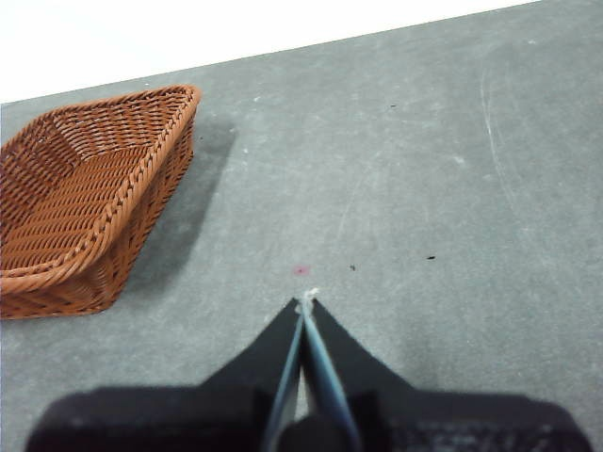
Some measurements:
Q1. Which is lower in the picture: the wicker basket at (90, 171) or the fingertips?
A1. the fingertips

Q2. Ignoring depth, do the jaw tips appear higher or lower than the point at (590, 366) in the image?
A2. higher

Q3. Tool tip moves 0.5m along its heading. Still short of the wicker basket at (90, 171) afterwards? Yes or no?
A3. no

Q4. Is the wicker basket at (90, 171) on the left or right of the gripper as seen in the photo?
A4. left

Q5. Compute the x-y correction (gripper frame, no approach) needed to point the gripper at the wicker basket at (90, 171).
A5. left 0.229m / down 0.038m

